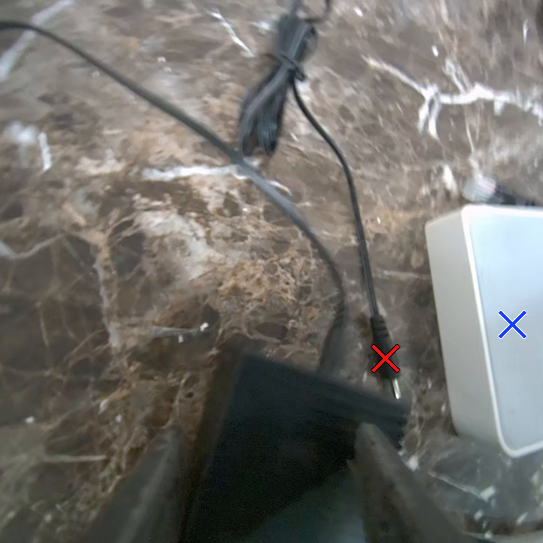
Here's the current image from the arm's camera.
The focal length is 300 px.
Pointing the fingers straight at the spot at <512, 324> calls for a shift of 4.4 in to the right and 0.2 in up.
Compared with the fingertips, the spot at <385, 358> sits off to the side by 2.1 in to the right.
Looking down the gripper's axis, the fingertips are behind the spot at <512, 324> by 2.0 in.
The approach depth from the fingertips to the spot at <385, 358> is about 1.8 in.
